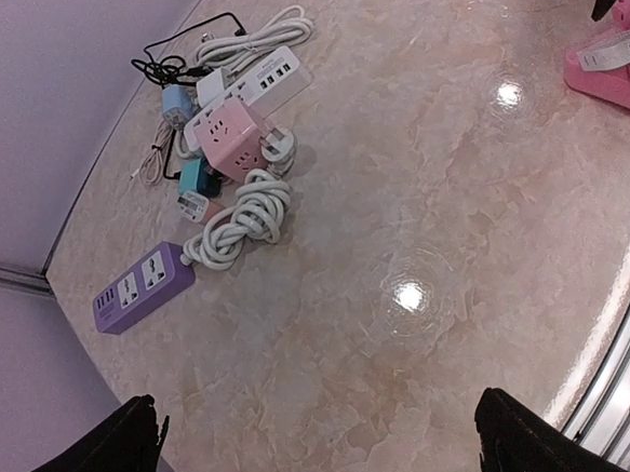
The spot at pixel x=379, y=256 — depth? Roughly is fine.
0.32 metres
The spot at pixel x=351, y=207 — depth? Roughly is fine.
0.34 metres
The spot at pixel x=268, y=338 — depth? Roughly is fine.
0.35 metres
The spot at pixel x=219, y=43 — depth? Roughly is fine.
0.43 metres
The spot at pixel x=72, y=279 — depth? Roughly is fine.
0.51 metres
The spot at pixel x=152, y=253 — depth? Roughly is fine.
0.40 metres
